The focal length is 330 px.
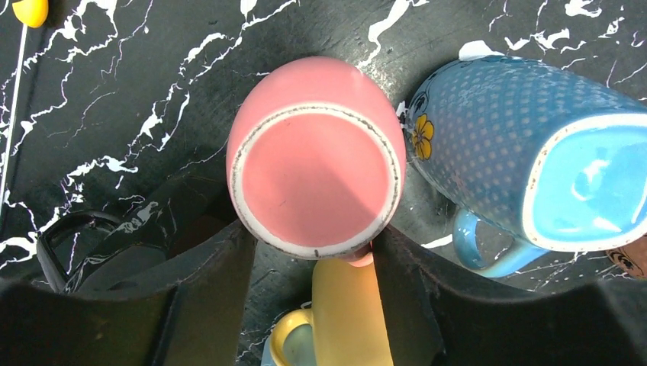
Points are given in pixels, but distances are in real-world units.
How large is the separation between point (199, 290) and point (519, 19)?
8.33 inches

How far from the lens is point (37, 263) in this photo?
0.805ft

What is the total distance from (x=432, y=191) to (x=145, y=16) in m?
0.204

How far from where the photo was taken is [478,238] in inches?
9.18

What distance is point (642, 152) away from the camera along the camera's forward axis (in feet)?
0.336

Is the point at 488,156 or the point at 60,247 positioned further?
the point at 60,247

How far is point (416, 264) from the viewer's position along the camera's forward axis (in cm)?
9.2

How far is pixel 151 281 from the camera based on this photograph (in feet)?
0.256

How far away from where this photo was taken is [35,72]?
0.196 m

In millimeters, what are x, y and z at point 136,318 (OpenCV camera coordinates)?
(-29, 21, 53)

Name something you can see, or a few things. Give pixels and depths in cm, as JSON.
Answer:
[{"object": "blue dotted mug", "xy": [519, 152], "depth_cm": 11.1}, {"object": "yellow mug", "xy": [343, 313], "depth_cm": 17.6}, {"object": "pink mug", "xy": [314, 168], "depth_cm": 10.5}]

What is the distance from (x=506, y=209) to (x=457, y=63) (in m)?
0.095

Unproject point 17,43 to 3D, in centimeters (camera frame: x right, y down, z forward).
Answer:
(-17.4, -8.3, 19.0)

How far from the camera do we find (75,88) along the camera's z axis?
19.9 cm

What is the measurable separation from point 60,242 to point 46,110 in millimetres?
92

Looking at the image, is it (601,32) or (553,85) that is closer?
(553,85)

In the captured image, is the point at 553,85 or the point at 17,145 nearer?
the point at 553,85

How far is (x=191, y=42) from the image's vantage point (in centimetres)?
18.9
